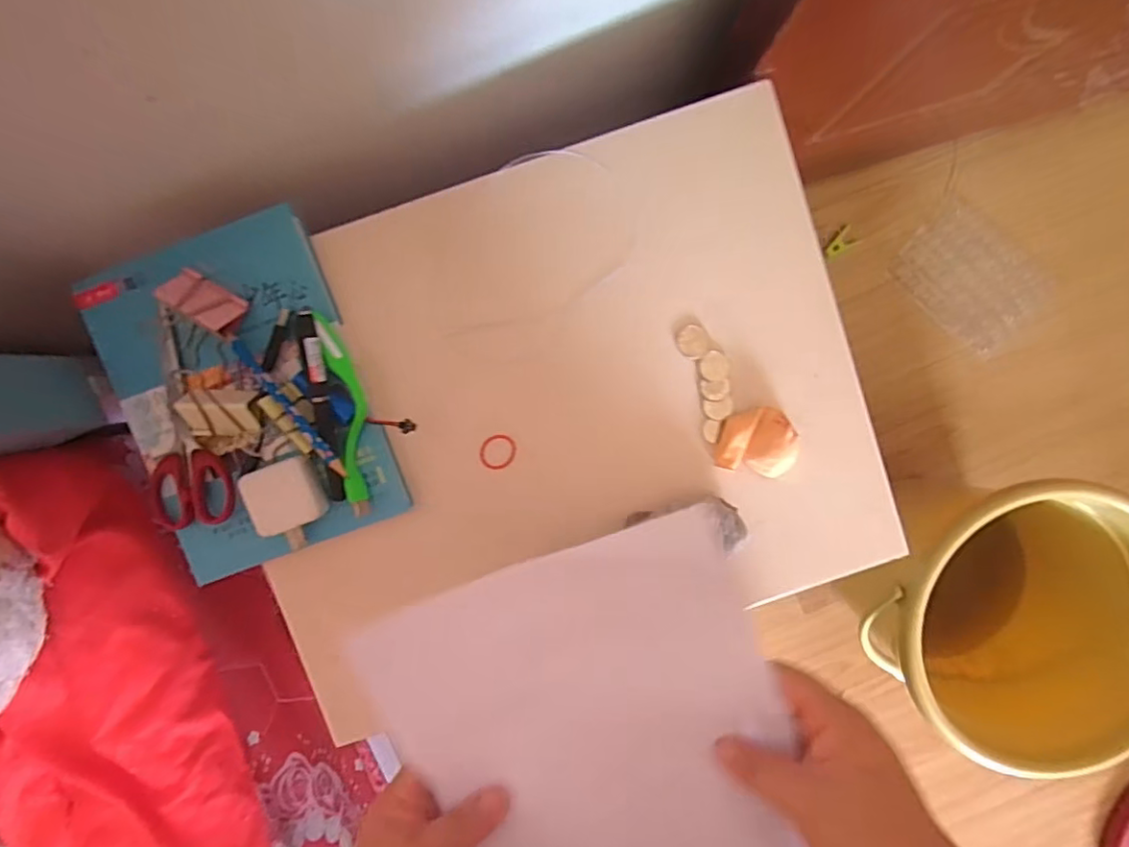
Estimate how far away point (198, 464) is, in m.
0.423
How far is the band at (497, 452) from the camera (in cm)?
46.4
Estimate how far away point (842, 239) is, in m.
0.914
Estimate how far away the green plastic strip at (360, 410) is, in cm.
42.7
